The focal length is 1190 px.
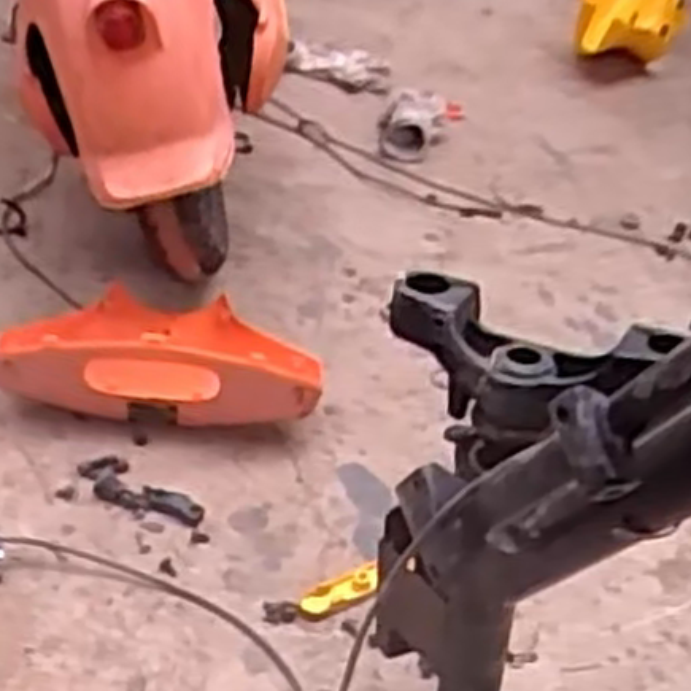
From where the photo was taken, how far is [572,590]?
3.226 ft

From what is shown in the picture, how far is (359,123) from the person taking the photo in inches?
64.75

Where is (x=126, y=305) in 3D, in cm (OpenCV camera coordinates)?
(-21.3, -3.8, 115.8)

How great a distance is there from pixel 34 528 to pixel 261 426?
229 millimetres

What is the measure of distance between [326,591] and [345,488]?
0.136m

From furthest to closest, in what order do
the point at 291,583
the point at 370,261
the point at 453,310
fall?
1. the point at 370,261
2. the point at 291,583
3. the point at 453,310

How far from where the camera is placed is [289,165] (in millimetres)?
1537

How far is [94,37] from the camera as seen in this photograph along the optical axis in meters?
1.039

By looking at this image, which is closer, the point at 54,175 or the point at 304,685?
the point at 304,685

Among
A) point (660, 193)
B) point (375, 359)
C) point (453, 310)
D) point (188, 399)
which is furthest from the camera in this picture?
point (660, 193)

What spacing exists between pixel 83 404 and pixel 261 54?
0.405 metres

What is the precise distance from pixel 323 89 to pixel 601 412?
1386mm

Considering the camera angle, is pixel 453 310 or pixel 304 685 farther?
pixel 304 685

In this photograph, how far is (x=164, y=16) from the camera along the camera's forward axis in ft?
3.351

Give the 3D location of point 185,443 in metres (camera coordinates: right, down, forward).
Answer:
(-0.145, 0.089, 1.069)

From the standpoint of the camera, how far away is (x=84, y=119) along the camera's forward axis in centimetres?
109.3

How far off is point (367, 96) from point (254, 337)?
66.2cm

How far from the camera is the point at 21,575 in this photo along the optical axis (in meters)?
0.927

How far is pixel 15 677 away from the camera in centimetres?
85.1

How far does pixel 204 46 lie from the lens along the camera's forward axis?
3.553 ft

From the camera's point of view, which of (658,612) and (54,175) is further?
(54,175)

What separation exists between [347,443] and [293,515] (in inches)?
4.25

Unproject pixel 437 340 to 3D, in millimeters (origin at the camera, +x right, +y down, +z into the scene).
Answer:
(52, -2, 689)
